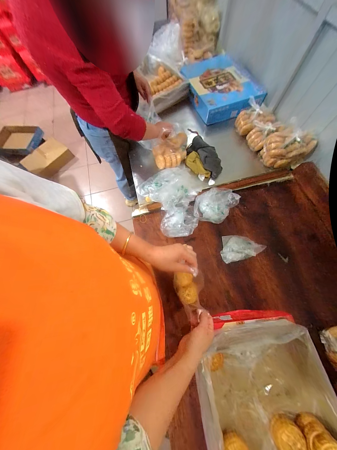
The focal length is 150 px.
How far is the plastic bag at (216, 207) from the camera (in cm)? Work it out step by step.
Opposite edges: (194, 202), (239, 202)
True size: about 20.7 cm
Size in the image = 239 - 194 = 45 px
Depth = focal length * true size / size in the image = 150 * 20.7 / 45 = 69.0 cm
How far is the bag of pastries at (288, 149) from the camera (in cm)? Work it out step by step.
Opposite edges: (262, 146), (316, 146)
True size: about 24.1 cm
Size in the image = 316 - 262 = 54 px
Depth = focal length * true size / size in the image = 150 * 24.1 / 54 = 66.9 cm
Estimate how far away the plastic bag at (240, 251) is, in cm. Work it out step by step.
Opposite edges: (221, 257), (265, 246)
True size: about 20.1 cm
Size in the image = sqrt((265 - 221)^2 + (257 - 246)^2) = 45 px
Depth = focal length * true size / size in the image = 150 * 20.1 / 45 = 67.0 cm
